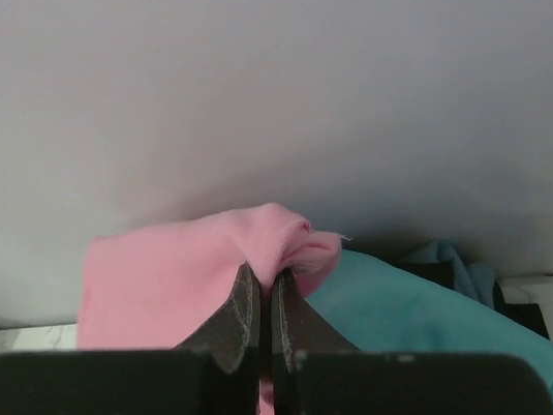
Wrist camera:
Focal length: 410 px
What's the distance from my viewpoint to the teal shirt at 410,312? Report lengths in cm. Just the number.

21.6

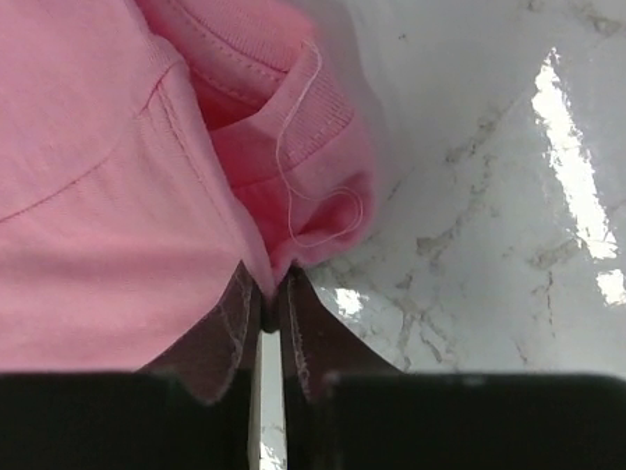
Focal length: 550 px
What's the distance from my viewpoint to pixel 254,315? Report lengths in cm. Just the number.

11.8

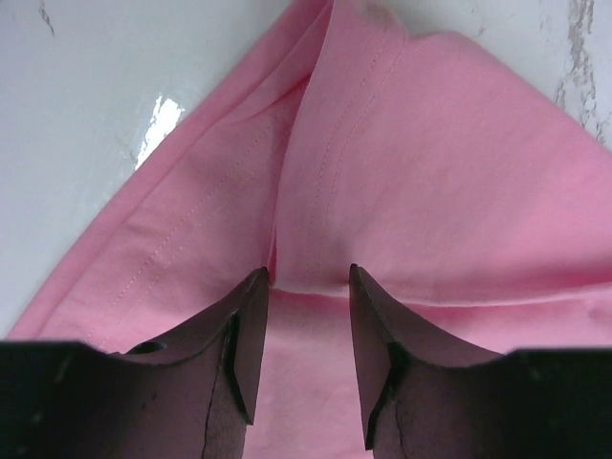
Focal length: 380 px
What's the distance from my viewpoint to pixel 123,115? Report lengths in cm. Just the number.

12.6

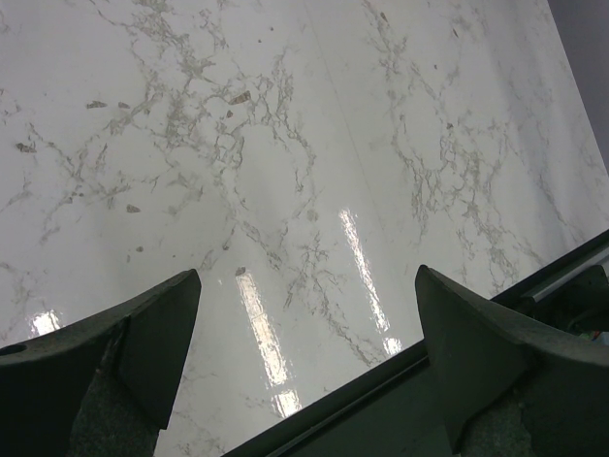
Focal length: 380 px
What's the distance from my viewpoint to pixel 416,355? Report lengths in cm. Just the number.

41.7

